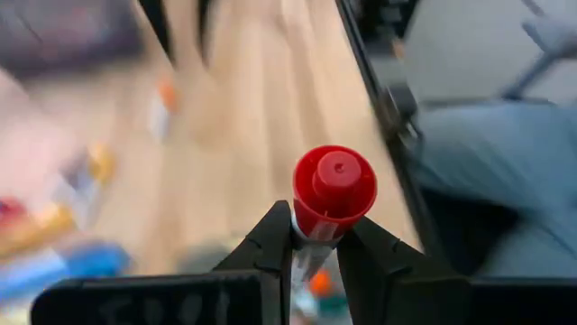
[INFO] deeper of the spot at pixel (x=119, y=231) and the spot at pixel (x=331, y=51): spot at pixel (x=331, y=51)
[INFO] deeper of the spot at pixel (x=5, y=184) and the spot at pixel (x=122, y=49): spot at pixel (x=122, y=49)
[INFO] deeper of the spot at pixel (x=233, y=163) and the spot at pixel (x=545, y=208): spot at pixel (x=545, y=208)
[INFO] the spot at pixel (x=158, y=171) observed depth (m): 0.338
